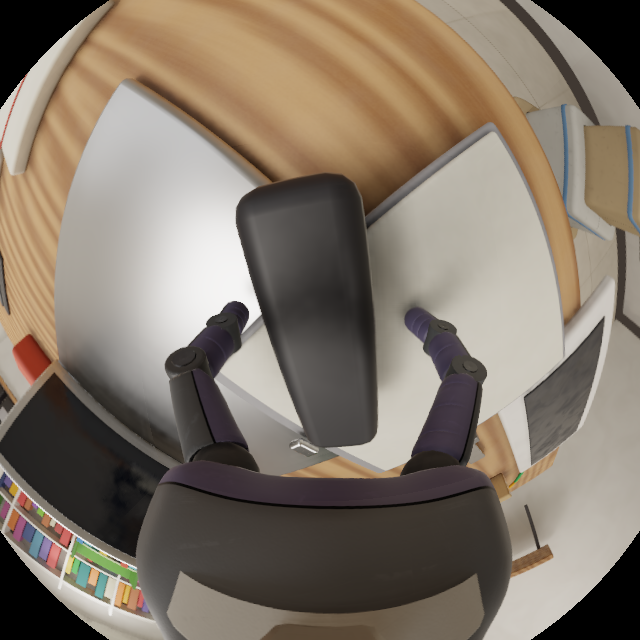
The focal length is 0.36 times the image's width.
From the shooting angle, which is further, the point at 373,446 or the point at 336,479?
the point at 373,446

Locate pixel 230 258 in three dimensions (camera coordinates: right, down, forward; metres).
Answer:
(-0.060, -0.041, 0.143)

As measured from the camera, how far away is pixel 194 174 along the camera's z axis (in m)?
0.11

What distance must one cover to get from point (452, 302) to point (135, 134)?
0.26 meters

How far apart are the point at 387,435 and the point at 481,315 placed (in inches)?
5.83

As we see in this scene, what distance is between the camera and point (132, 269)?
146 millimetres

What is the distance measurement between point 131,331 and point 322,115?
0.25 meters

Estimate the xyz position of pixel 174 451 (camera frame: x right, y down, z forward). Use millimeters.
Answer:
(-261, 236, 309)

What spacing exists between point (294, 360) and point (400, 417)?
0.15m

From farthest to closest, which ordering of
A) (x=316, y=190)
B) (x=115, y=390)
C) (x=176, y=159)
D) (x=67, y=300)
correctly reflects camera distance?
1. (x=115, y=390)
2. (x=67, y=300)
3. (x=176, y=159)
4. (x=316, y=190)

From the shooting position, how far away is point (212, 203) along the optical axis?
0.12 metres

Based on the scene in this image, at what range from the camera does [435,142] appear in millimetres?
112

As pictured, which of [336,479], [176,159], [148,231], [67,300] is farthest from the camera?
[67,300]

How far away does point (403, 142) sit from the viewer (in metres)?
0.12

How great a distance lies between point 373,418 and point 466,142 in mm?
179

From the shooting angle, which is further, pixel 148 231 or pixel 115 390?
pixel 115 390

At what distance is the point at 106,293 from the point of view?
158mm

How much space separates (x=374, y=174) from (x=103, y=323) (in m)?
0.30

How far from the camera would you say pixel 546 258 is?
0.11 metres

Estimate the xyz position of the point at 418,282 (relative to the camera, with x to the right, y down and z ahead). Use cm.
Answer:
(6.0, -2.3, 13.1)

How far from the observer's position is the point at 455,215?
0.358 feet

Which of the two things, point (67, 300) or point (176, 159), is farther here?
point (67, 300)

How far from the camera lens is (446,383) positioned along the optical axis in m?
0.08
